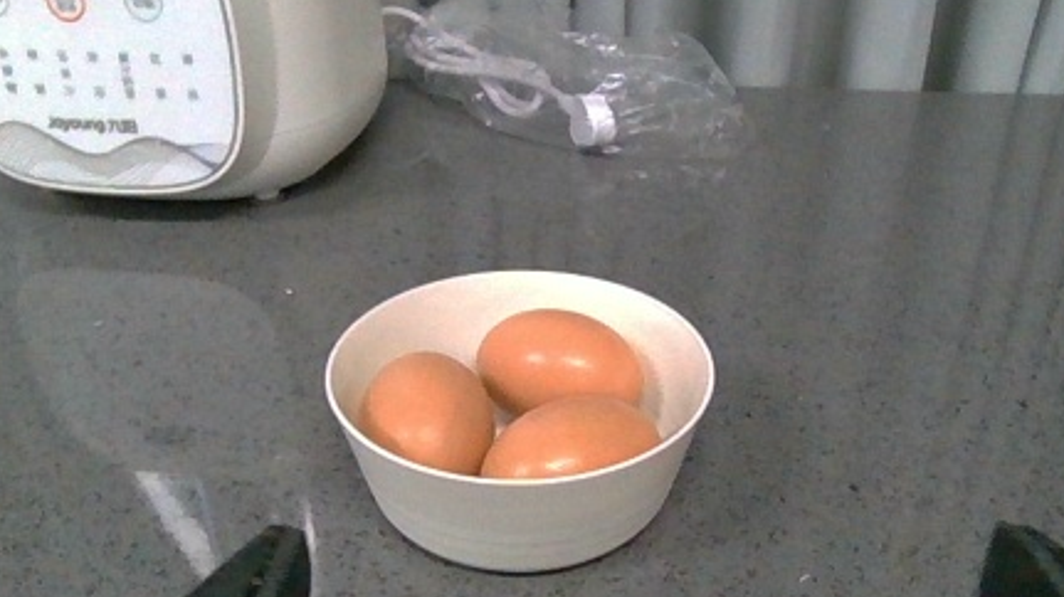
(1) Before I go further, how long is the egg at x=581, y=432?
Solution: 4.9 centimetres.
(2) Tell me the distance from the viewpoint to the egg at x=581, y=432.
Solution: 27.6 centimetres.
